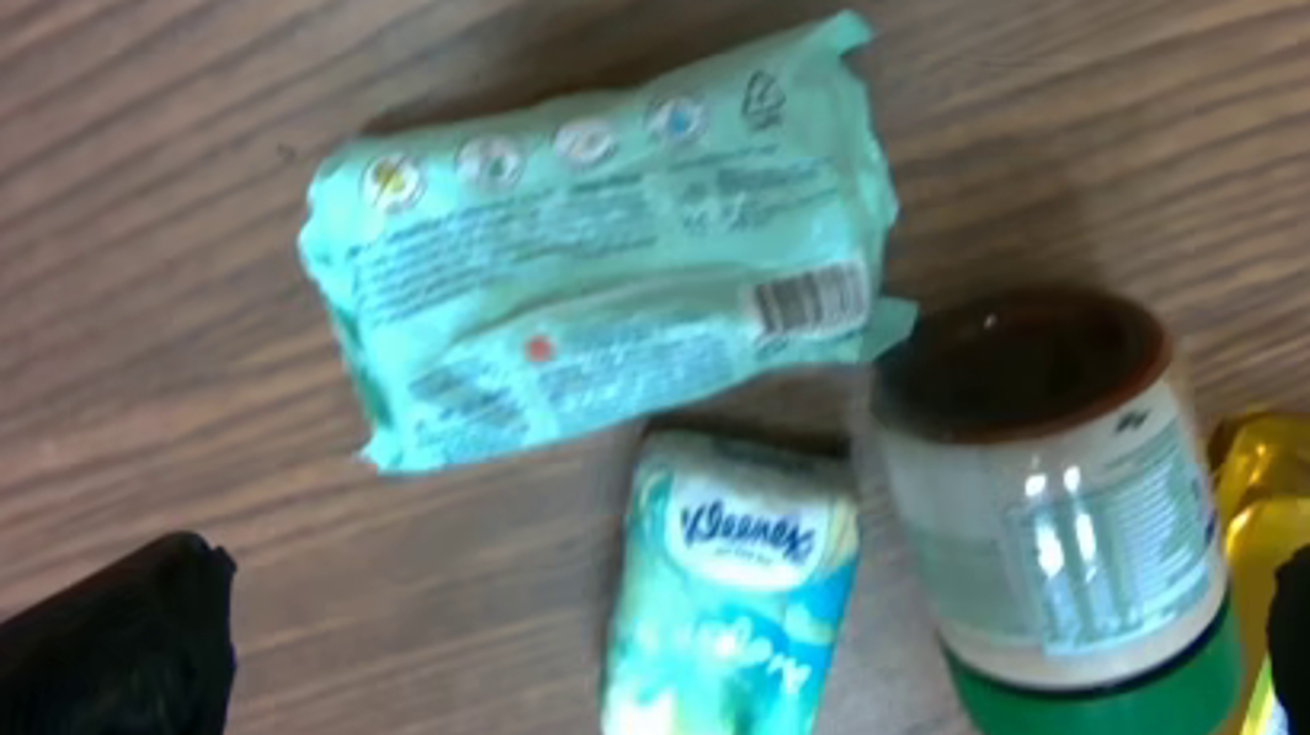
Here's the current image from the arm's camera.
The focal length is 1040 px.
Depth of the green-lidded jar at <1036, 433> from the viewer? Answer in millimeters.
193 mm
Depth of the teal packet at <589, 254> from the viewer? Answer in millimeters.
216 mm
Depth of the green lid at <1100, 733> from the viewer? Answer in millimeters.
210 mm
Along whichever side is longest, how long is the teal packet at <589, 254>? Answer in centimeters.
12.2 cm
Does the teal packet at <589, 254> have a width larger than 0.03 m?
yes
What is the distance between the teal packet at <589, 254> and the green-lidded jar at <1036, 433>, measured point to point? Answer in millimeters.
96 mm
